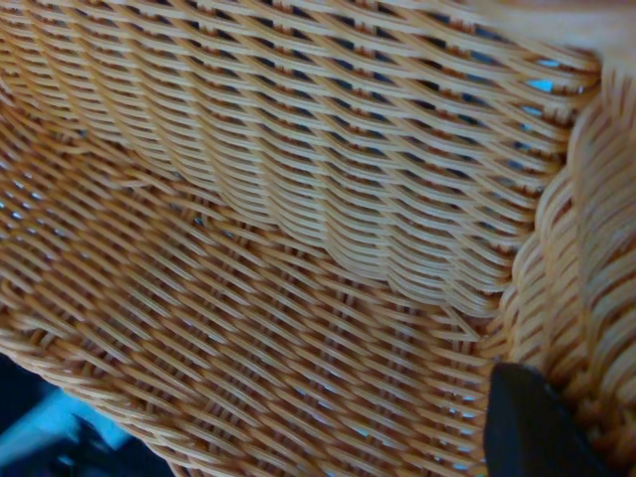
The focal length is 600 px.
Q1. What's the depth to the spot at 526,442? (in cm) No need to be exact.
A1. 9 cm.

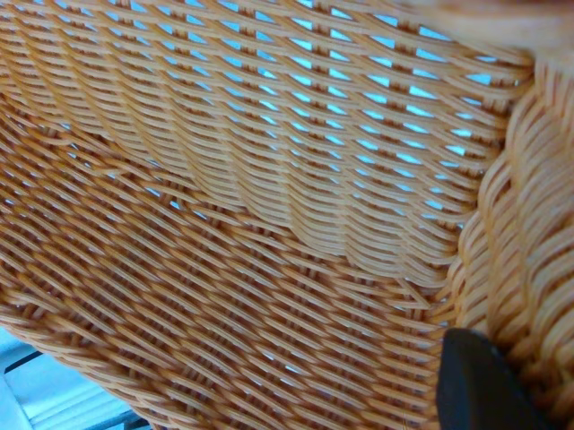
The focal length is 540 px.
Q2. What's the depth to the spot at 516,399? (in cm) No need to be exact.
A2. 9 cm.

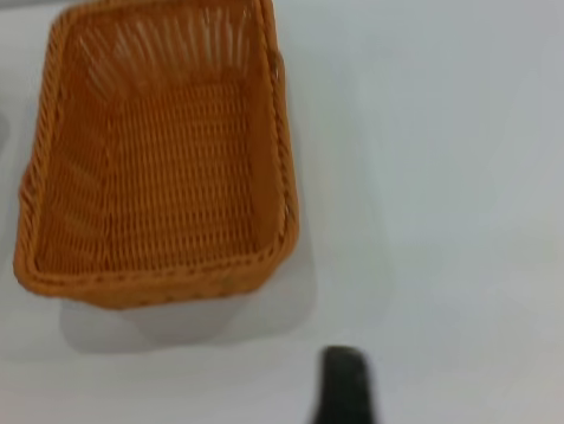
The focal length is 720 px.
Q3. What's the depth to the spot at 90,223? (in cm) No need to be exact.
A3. 57 cm.

